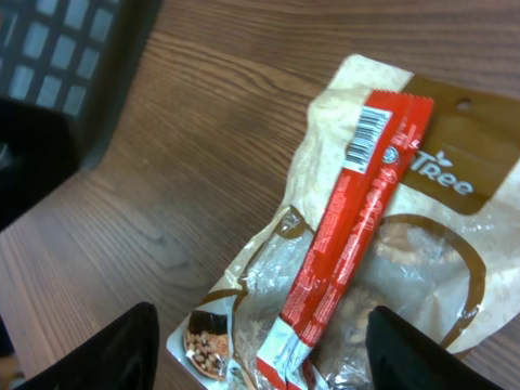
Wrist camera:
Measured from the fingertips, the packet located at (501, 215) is 11.2 centimetres away.
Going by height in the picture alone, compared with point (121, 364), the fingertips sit higher.
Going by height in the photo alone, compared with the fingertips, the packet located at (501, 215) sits higher.
